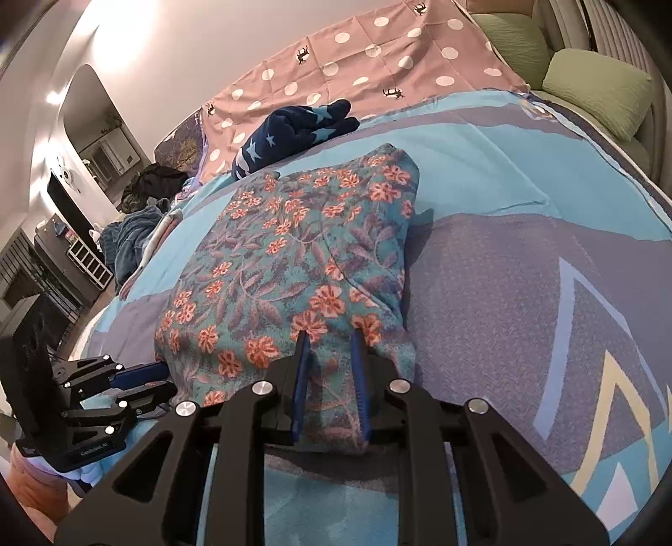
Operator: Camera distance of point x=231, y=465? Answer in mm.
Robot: 43 mm.
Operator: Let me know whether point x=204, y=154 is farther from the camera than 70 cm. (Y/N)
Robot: Y.
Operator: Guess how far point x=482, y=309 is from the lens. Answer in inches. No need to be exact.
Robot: 4 in.
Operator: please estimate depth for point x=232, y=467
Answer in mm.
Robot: 42 mm.
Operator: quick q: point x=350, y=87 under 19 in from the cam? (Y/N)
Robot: N.
